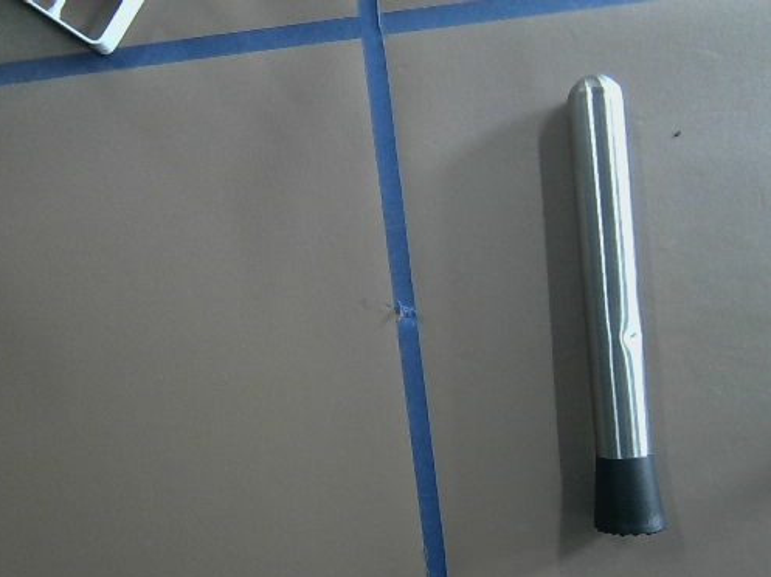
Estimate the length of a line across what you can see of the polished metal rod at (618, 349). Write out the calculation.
True size ≈ 20.8 cm
Endpoints: (600, 74), (631, 534)
Size in the image = √((631 - 600)² + (534 - 74)²) = 461 px
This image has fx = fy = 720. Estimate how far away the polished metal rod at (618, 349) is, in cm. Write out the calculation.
Depth = focal length × true size / size in the image = 720 × 20.8 / 461 = 32.5 cm
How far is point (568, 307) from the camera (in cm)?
34.5
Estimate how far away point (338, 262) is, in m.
0.343
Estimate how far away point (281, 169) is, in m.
0.340
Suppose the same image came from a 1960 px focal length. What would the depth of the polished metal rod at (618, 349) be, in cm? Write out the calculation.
Depth = focal length × true size / size in the image = 1960 × 20.8 / 461 = 88.4 cm
